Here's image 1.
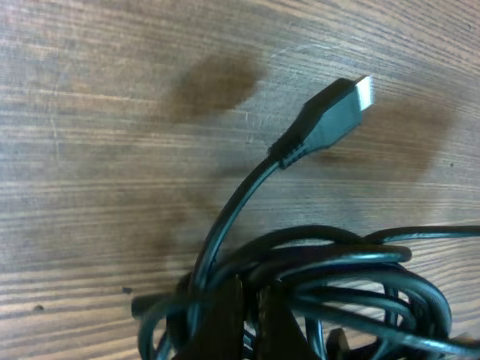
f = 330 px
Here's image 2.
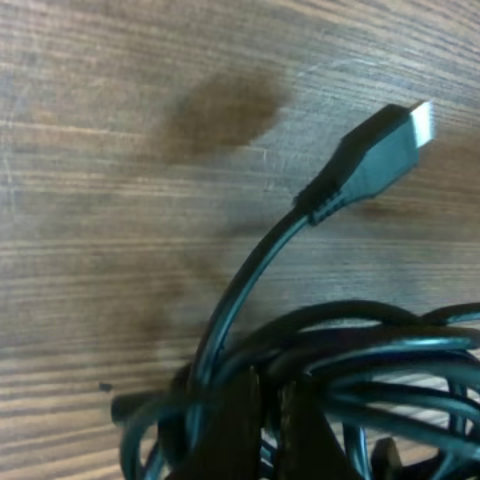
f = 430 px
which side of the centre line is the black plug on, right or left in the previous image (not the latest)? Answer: Right
